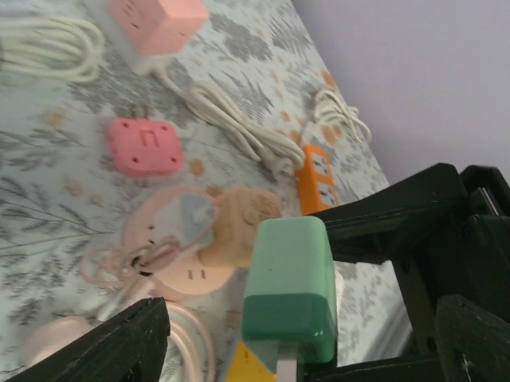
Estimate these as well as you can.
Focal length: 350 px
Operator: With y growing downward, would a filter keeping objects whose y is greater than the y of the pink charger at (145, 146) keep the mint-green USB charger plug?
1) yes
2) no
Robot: 1)
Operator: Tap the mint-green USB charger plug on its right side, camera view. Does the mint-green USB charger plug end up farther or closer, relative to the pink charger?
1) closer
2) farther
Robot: 1)
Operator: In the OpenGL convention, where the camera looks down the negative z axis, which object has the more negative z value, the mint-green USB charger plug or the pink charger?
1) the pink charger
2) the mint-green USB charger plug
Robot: 1)
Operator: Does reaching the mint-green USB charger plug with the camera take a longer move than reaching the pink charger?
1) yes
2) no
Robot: 2)
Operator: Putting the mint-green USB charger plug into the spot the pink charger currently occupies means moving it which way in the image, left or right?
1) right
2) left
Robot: 2)
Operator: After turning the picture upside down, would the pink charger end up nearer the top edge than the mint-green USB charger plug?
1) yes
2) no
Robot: 2)
